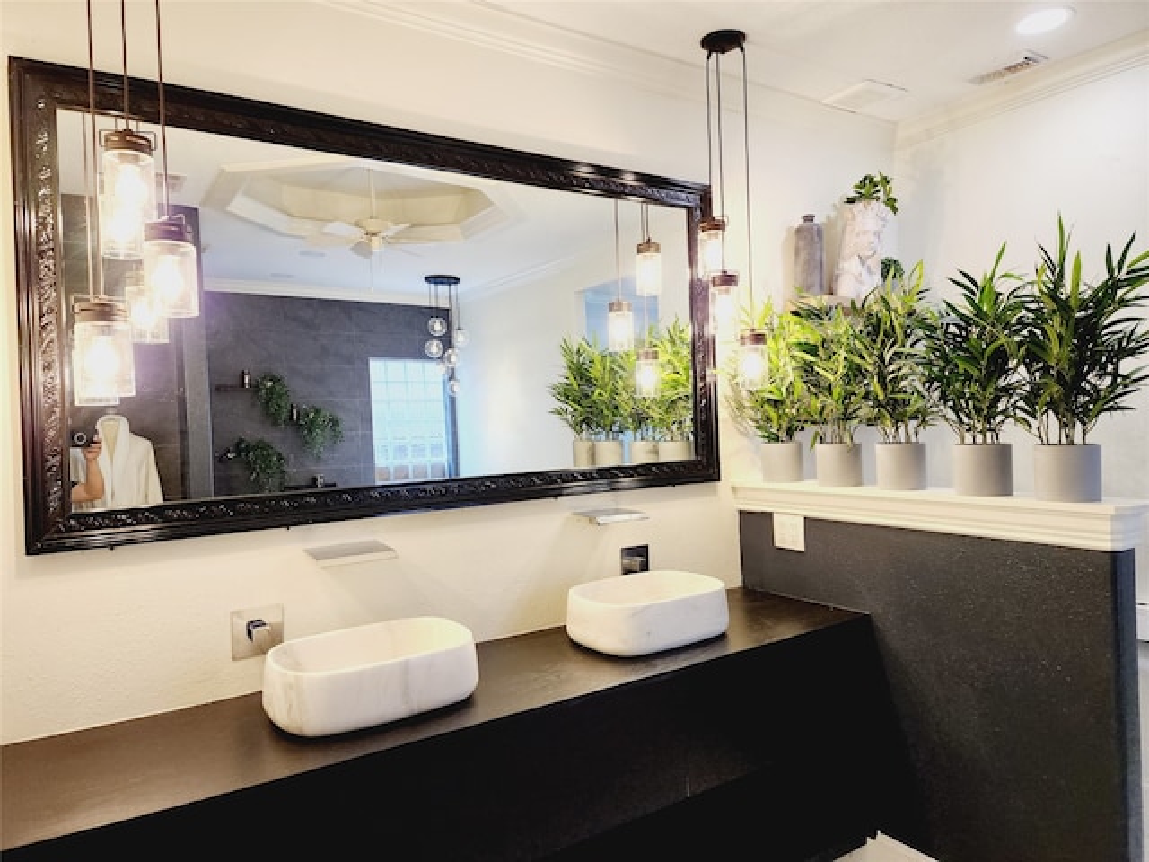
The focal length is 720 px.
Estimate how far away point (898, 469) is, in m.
2.043
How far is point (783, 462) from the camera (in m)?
2.428
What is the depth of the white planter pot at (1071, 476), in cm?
166.5
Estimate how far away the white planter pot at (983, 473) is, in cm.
184.2
